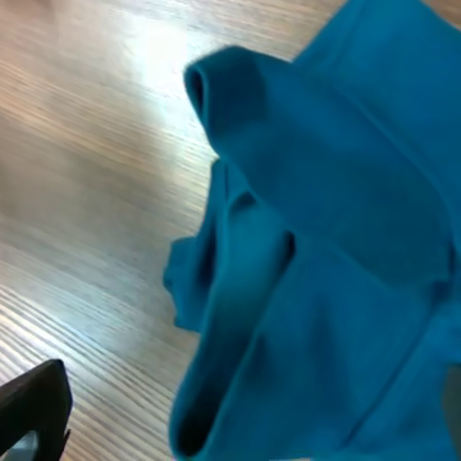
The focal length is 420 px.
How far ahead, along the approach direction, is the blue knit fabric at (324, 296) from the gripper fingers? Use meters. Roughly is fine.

0.08 meters

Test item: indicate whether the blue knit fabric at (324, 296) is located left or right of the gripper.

Right

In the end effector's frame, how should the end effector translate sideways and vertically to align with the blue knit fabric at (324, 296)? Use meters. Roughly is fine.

Right 0.03 meters, down 0.03 meters

